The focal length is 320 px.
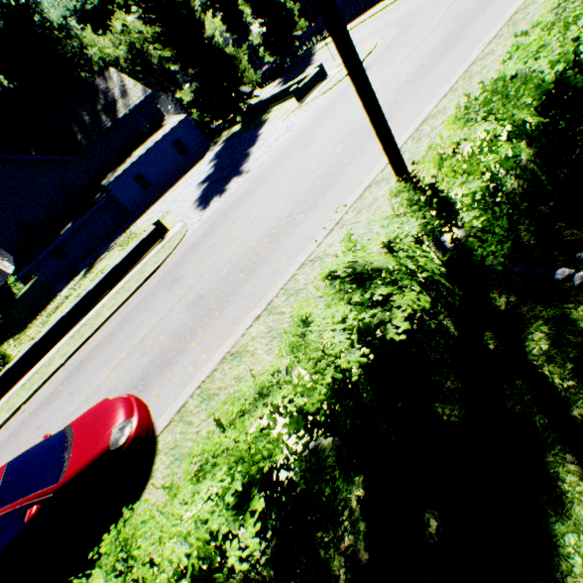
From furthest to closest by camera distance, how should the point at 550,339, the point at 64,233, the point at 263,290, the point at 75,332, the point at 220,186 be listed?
the point at 64,233 > the point at 220,186 > the point at 75,332 > the point at 263,290 > the point at 550,339

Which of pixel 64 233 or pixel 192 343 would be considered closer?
pixel 192 343

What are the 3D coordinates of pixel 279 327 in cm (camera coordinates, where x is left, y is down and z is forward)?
(25, 70, 629)

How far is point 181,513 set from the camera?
2.67 meters

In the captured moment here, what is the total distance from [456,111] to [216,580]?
5629 mm

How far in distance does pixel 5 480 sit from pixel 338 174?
33.5ft

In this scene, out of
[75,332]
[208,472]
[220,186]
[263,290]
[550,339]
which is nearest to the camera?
[208,472]

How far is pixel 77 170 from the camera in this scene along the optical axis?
30186mm

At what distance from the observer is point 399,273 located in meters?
3.21

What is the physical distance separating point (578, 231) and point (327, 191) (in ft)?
20.3

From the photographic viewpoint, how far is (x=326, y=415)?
2851mm

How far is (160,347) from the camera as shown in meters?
8.92

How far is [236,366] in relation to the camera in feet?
20.6

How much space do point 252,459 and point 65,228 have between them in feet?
104

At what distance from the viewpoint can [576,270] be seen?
388 cm

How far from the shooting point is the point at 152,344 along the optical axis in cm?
934

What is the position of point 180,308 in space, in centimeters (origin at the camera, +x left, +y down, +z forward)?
(344, 52, 983)

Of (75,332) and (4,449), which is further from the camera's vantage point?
(75,332)

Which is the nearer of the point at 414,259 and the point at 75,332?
the point at 414,259

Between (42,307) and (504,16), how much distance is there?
109ft

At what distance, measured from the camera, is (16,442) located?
10.4 m

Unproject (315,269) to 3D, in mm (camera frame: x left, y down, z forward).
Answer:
(-521, -493, 6868)

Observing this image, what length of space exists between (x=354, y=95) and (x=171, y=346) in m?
13.3
